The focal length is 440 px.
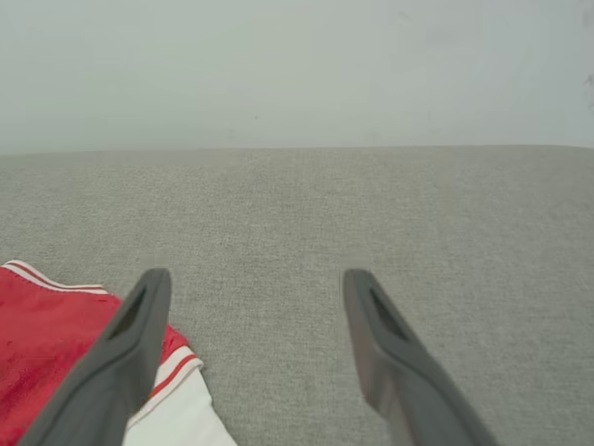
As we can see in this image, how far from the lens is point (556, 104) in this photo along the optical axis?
0.590m

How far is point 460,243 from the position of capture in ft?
1.060

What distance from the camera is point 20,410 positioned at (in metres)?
0.194

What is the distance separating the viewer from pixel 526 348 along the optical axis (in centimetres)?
25.2

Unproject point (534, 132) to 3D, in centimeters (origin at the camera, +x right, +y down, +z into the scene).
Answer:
(31.1, -11.8, 61.3)

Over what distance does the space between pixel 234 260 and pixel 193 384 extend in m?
0.102

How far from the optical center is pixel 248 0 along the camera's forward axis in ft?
1.734

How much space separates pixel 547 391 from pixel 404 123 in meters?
0.438

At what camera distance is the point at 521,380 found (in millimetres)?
236

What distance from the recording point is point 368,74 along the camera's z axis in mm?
576

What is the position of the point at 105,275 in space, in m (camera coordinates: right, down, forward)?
(-0.134, 0.036, 0.293)

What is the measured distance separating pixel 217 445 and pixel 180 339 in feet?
0.213

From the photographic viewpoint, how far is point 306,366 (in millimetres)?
237

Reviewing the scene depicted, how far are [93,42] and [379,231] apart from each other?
0.461m

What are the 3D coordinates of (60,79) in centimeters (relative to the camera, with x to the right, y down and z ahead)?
(-32.6, -19.9, 58.3)

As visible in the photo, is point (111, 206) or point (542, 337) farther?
point (111, 206)

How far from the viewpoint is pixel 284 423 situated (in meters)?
0.212

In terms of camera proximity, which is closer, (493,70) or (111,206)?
(111,206)

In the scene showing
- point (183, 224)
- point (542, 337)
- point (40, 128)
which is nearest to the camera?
point (542, 337)

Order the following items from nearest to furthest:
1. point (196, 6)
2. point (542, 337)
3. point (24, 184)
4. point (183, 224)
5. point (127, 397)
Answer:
point (127, 397), point (542, 337), point (183, 224), point (24, 184), point (196, 6)

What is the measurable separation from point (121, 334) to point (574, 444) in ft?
0.745

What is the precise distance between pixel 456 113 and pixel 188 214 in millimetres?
412

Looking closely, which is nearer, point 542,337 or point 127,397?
point 127,397
